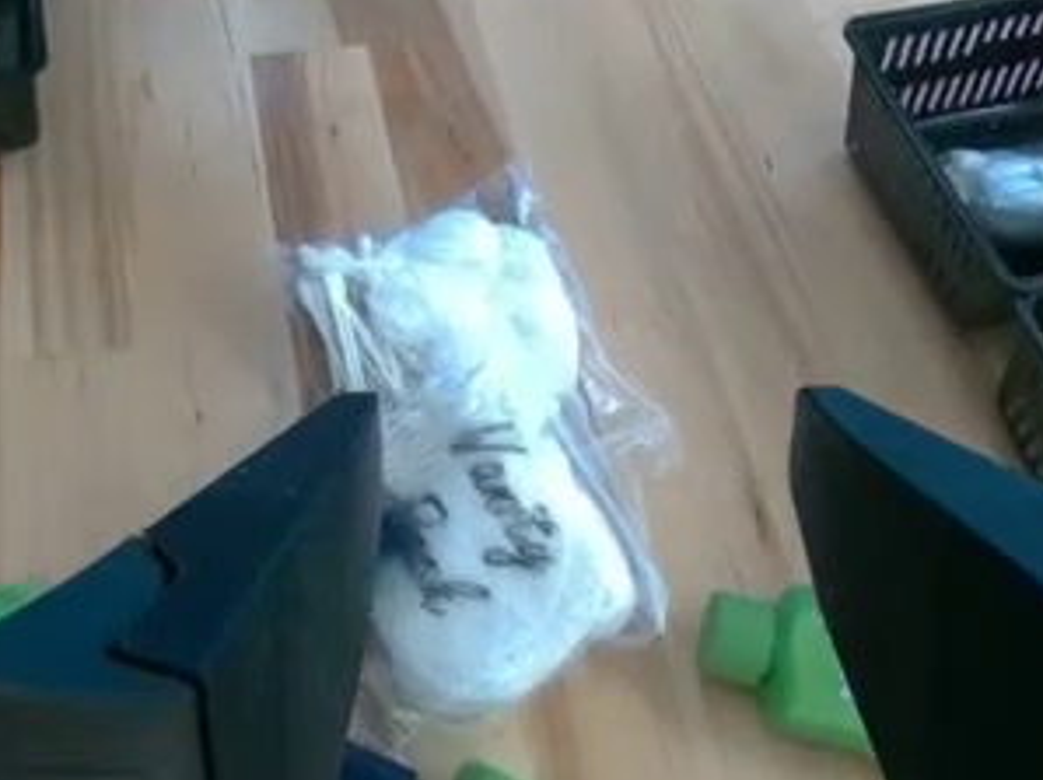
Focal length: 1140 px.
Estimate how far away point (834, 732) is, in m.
0.286
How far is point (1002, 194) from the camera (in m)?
0.348
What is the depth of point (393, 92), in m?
0.414
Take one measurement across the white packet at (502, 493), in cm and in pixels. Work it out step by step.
Physical span ≈ 14.7 cm
Edges: (454, 203), (535, 689)
Span in the image = √((535 - 454)² + (689 - 203)²) = 493 px
